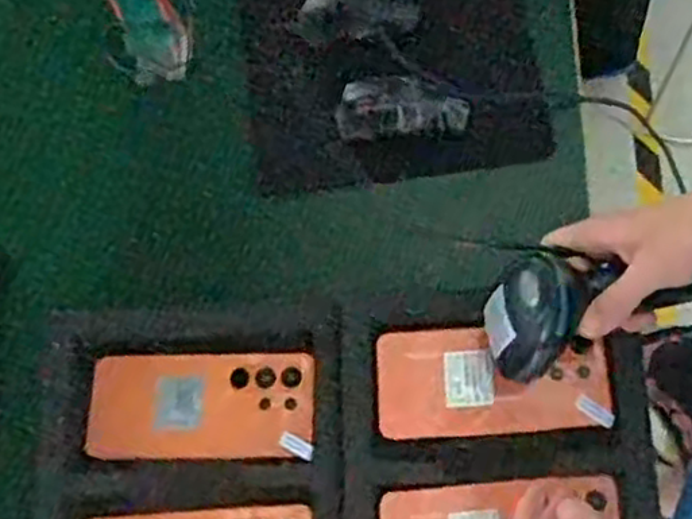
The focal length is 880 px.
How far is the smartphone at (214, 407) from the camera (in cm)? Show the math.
Opposite edges: (87, 408), (313, 406)
Real size parallel to the image plane: about 17.7 cm
Size in pixels = sqrt((313 - 87)^2 + (408 - 406)^2) = 226 px
Distance from the camera = focal length * real size / size in pixels = 880 * 17.7 / 226 = 68.9 cm
